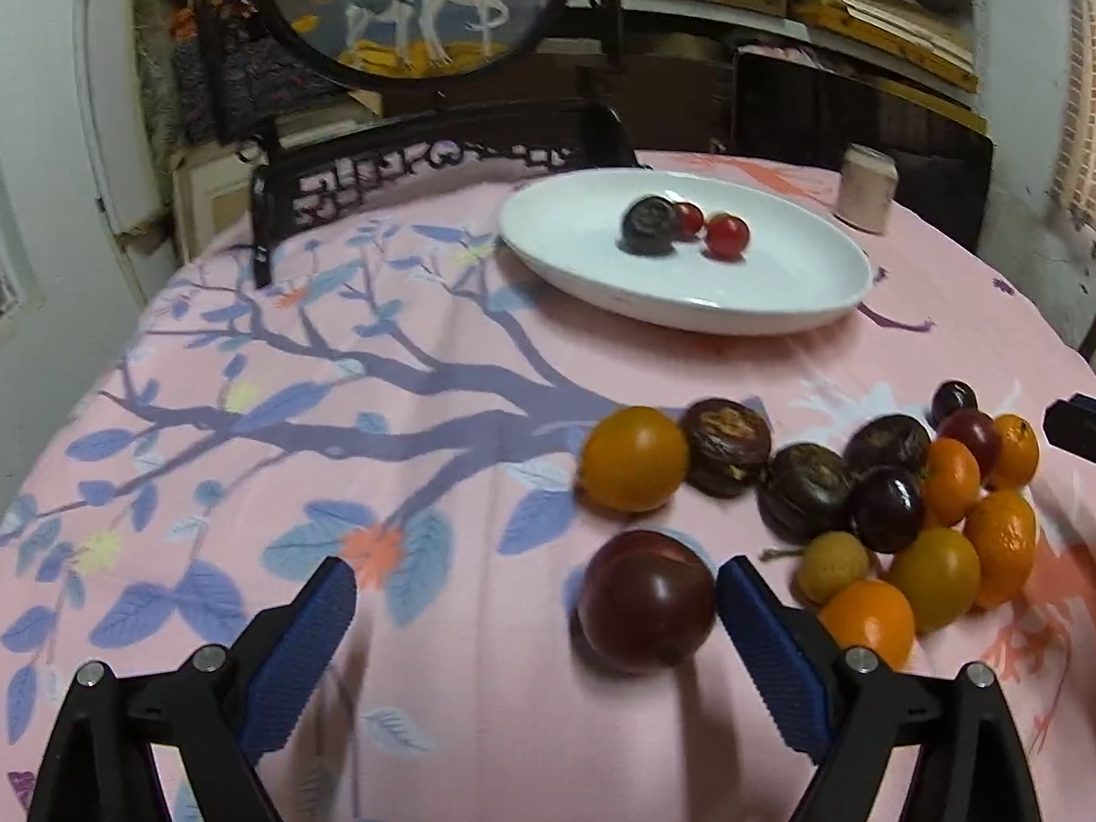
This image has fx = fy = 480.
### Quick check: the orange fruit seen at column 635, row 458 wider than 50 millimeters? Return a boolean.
False

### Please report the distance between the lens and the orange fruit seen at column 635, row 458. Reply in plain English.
The camera is 150 millimeters from the orange fruit seen at column 635, row 458.

